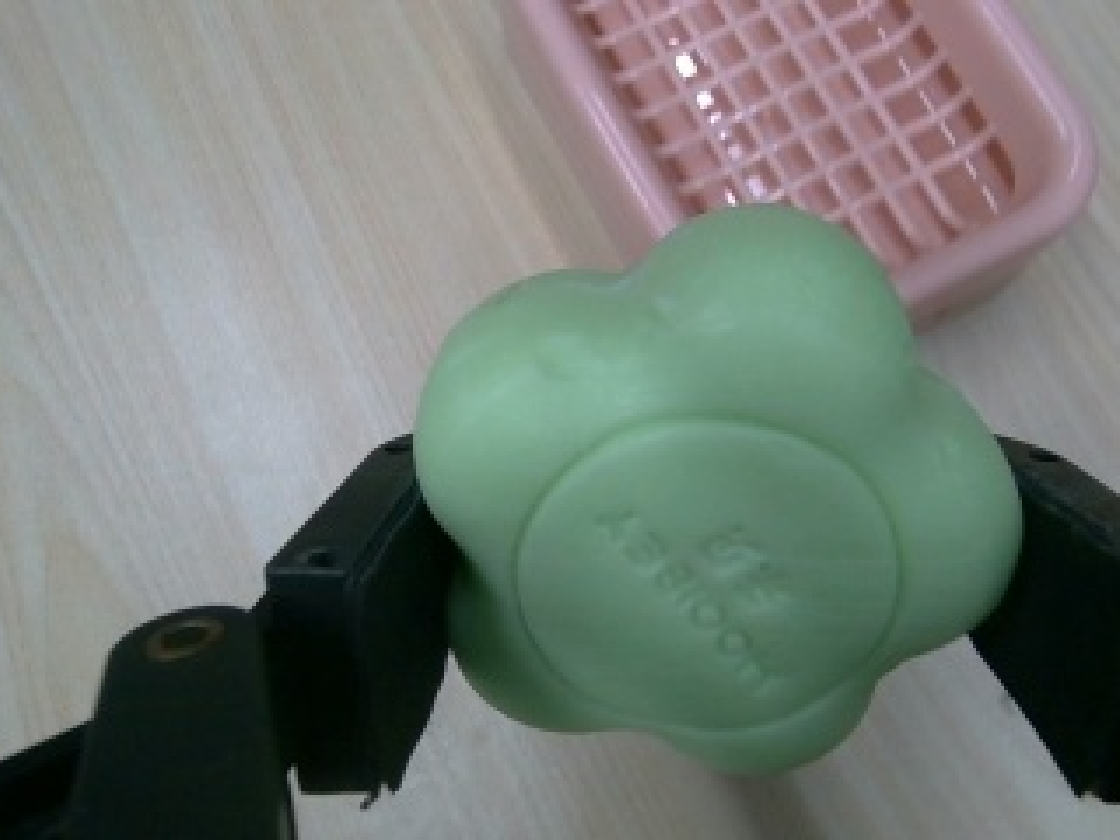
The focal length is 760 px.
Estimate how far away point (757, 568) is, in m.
0.068
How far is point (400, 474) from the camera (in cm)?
8.1
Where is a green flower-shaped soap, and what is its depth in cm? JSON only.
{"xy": [715, 488], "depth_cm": 6.6}
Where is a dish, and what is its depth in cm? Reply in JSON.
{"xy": [820, 120], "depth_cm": 16.1}
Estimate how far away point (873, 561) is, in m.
0.068
